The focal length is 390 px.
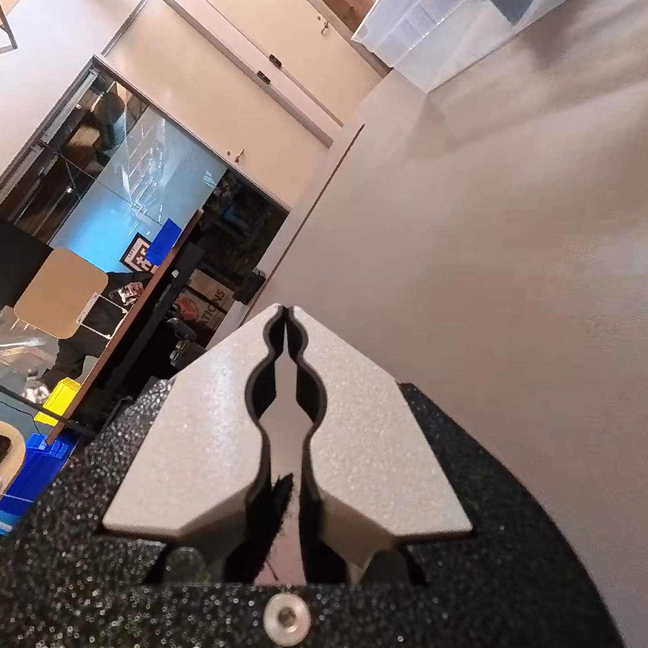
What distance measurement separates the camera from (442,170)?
32.5 cm

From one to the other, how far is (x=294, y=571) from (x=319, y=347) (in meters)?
0.14

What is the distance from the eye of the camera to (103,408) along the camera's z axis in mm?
1593

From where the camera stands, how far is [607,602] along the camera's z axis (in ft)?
0.32

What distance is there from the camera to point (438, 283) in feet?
0.78

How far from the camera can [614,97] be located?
21.1cm

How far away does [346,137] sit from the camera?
75.3 centimetres

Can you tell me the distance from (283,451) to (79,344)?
177.4cm

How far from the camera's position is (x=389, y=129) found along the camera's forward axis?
1.739ft

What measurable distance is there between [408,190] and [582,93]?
13.9 cm

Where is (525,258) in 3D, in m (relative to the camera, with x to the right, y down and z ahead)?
(0.090, -0.029, 0.193)

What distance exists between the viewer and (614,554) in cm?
10.3

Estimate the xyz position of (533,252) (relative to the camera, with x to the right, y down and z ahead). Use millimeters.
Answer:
(92, -31, 190)

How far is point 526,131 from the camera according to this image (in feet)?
0.85

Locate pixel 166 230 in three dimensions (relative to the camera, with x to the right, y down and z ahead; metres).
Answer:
(-0.826, -0.475, 1.967)

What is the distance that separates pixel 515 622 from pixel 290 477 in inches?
7.72
